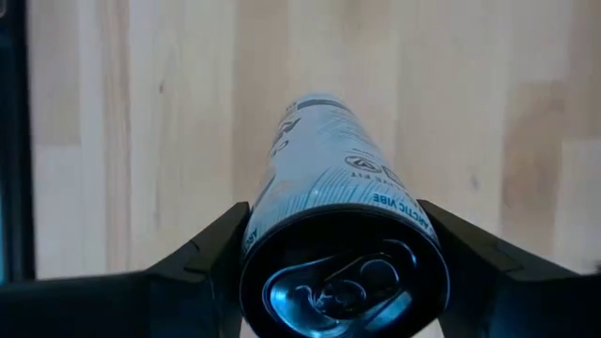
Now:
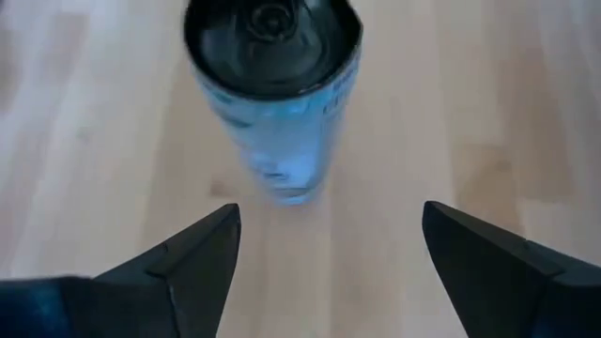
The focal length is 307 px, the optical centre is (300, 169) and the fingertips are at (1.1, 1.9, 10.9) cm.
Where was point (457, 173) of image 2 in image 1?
[510, 112]
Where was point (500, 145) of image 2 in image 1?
[561, 82]
